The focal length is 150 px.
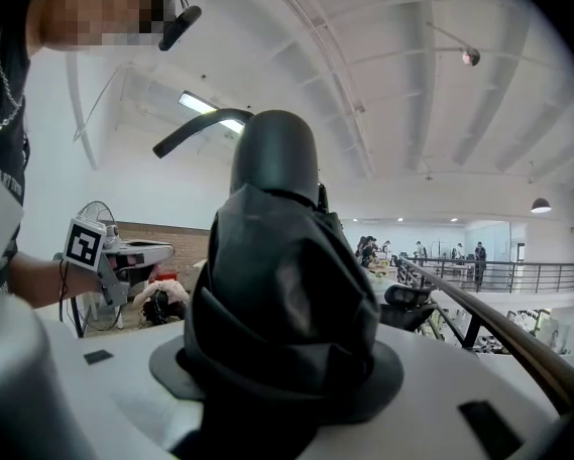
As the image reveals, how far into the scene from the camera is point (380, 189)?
4.14 metres

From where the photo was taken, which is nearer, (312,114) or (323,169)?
(312,114)

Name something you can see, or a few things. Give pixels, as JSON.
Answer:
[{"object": "umbrella", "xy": [277, 273]}]

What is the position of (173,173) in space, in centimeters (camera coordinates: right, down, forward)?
(-207.6, -106.1, 229.6)

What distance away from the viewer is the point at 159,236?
87.09 inches

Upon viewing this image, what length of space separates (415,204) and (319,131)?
3320 mm

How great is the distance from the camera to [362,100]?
5.838 feet

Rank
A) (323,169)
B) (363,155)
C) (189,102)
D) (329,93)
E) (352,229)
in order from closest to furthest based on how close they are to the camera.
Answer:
(189,102), (329,93), (363,155), (323,169), (352,229)

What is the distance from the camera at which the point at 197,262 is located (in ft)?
9.48

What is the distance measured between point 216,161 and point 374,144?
11.562 ft

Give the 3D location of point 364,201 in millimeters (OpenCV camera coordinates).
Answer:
(2404, -889, 4441)

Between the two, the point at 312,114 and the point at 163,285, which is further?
the point at 312,114

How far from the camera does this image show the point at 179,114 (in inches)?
69.61

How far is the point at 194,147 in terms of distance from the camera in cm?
254.8

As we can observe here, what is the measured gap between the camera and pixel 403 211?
380.4cm

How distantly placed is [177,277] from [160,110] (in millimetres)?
2959

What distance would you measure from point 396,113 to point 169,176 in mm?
4133

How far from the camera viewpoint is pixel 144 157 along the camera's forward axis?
1.80 metres
